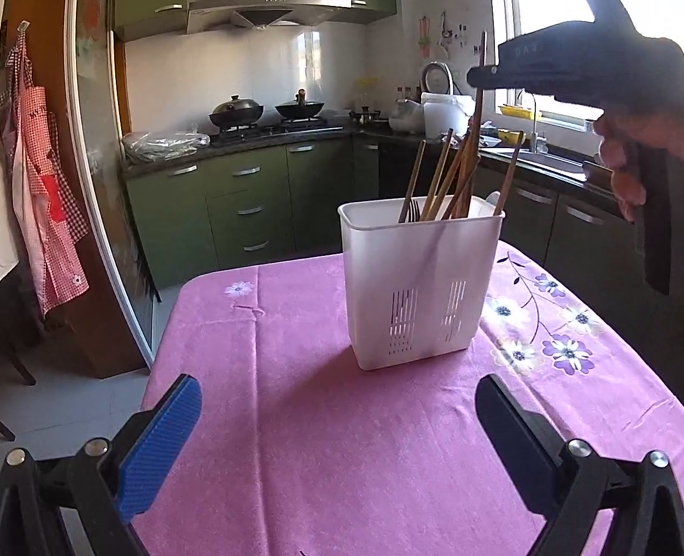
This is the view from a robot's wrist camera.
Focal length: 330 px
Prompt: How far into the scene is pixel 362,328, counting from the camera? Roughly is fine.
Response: 1ft.

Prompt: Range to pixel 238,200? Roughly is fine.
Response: 6ft.

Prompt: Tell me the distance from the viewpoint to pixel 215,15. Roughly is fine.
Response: 4ft.

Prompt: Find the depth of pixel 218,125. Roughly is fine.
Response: 6ft.

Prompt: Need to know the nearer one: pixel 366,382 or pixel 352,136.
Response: Pixel 366,382.

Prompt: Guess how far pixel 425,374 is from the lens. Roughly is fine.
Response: 1ft.

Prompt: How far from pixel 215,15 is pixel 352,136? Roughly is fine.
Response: 4ft.

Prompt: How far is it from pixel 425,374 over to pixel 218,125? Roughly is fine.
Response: 6ft.

